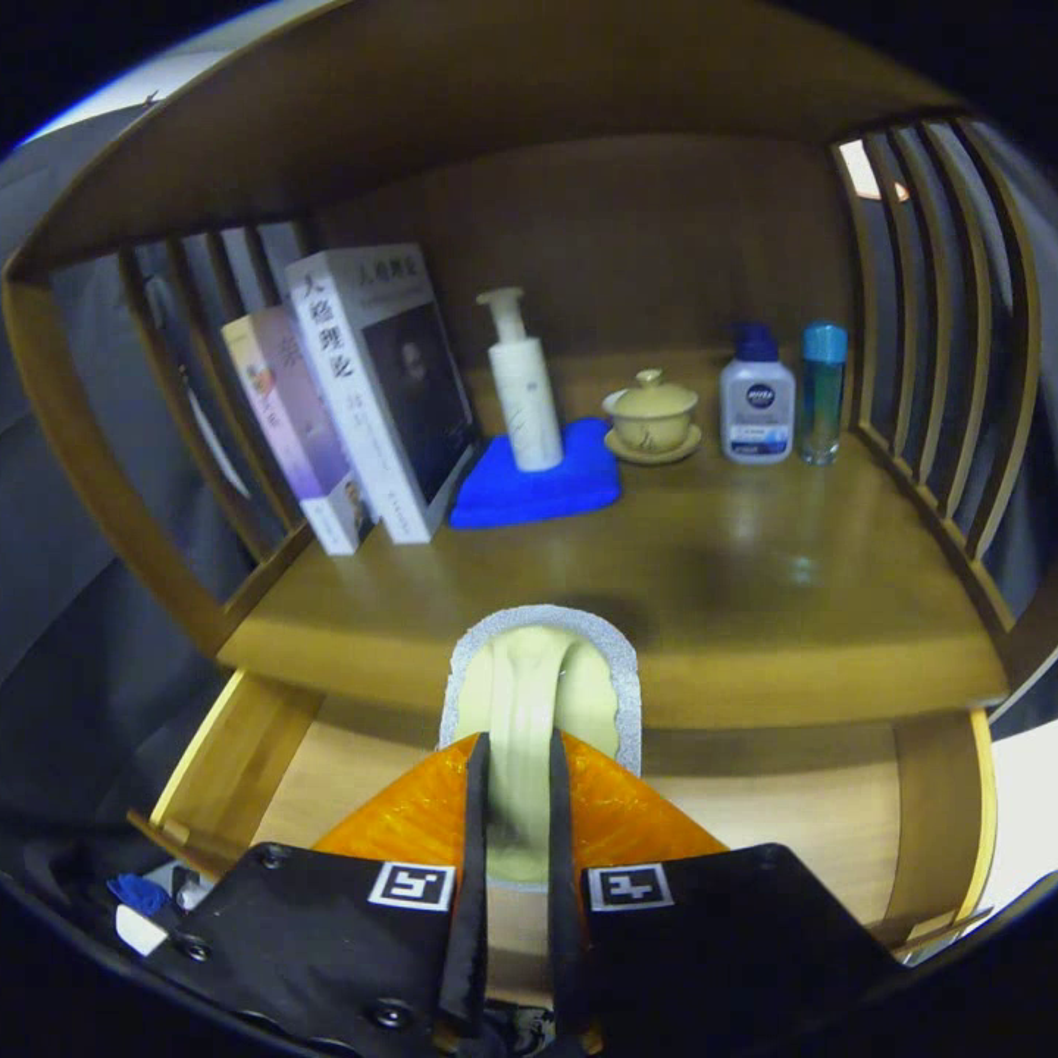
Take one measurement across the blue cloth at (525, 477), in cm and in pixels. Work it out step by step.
Physical size ≈ 13.2 cm
Opposite edges: (460, 491), (615, 459)
Apparent size = √((615 - 460)² + (491 - 459)²) = 158 px
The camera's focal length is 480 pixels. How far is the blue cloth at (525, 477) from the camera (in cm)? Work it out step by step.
Depth = focal length · physical size / apparent size = 480 · 13.2 / 158 = 40.1 cm
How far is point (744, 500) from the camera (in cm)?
34.8
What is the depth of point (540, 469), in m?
0.404
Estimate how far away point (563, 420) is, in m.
0.485
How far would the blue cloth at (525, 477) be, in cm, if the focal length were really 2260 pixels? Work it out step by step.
Depth = focal length · physical size / apparent size = 2260 · 13.2 / 158 = 188.8 cm
